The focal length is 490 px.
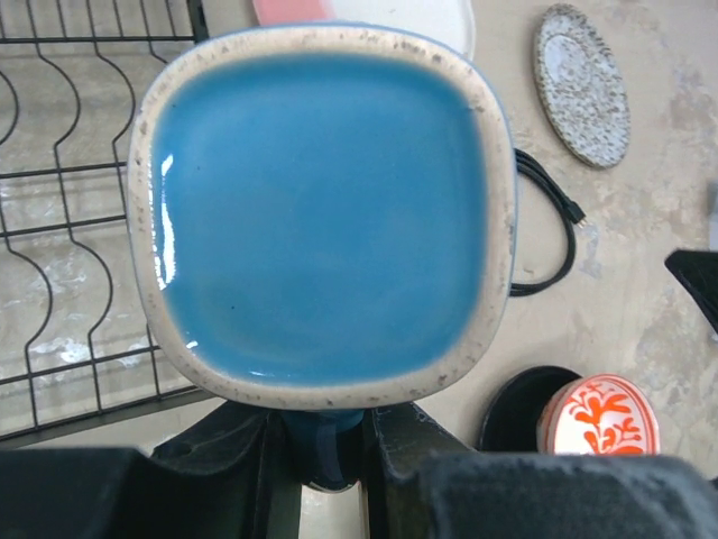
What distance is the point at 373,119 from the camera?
0.261ft

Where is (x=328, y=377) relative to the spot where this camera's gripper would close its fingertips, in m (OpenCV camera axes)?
(0.002, -0.006, -0.065)

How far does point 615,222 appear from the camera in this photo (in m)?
0.508

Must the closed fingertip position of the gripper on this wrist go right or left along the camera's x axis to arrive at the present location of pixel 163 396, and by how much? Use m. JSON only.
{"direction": "left", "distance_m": 0.130}

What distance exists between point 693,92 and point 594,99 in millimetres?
171

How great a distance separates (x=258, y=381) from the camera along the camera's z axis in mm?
84

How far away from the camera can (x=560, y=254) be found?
1.568ft

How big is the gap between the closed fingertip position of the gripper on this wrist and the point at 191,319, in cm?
7.1

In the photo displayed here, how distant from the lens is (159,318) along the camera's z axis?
0.269 ft

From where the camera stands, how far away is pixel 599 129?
0.509m

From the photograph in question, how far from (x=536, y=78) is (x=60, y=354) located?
18.93 inches

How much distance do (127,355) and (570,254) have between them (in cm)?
40.2

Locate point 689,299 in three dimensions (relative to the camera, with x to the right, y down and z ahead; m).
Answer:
(0.366, 0.033, 0.533)

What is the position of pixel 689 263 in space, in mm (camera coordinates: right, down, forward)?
(194, -4, 283)

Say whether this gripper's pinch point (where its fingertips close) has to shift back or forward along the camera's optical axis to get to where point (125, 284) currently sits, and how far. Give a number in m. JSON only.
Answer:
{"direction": "forward", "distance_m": 0.190}

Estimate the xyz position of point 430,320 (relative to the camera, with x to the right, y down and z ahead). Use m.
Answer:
(0.012, 0.009, 0.082)

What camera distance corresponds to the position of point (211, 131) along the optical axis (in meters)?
0.079

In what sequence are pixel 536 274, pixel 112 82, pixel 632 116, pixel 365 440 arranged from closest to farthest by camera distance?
pixel 365 440
pixel 112 82
pixel 536 274
pixel 632 116

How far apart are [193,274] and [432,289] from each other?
41 millimetres

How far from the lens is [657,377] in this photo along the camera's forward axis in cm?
50.2

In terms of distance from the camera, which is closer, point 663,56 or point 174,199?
point 174,199

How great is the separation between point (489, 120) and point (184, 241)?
5.4 centimetres

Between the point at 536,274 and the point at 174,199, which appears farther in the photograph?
the point at 536,274

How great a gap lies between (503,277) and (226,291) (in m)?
0.047

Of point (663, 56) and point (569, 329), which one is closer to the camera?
point (569, 329)

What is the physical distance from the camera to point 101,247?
33.6 centimetres

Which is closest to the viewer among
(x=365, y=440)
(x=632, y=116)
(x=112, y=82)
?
(x=365, y=440)
